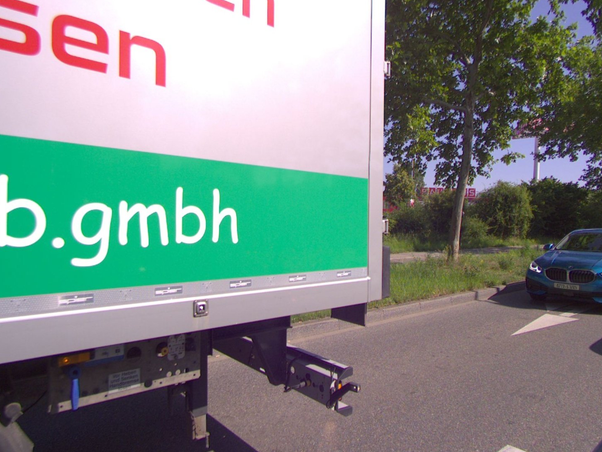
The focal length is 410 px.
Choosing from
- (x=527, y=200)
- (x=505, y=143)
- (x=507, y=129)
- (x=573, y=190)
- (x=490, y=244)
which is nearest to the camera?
(x=507, y=129)

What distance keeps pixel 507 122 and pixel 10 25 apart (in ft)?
47.7

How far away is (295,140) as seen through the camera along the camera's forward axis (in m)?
1.84

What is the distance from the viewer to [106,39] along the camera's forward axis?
4.19ft

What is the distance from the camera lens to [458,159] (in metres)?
13.9

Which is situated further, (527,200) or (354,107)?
(527,200)

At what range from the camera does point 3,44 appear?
123cm

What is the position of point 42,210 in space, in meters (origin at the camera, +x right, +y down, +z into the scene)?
(-0.76, -0.04, 1.20)

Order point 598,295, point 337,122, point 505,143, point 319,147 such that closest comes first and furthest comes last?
point 337,122, point 319,147, point 598,295, point 505,143

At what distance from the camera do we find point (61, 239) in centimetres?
135

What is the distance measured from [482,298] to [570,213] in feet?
104

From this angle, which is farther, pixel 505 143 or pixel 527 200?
pixel 527 200

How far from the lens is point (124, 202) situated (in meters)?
1.37

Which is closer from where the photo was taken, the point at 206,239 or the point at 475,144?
the point at 206,239

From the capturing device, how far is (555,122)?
68.3 feet

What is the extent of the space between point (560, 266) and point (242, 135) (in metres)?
7.97

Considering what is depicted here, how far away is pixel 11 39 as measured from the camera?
44.3 inches

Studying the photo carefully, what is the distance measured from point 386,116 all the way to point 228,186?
4.02 feet

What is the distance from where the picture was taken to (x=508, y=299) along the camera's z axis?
8305mm

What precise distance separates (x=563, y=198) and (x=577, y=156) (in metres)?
11.0

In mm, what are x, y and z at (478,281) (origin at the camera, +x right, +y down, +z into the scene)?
(3777, 1123, 8908)

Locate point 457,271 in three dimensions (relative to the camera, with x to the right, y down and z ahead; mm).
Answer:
(3635, 1021, 9745)

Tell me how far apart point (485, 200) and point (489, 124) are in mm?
18205
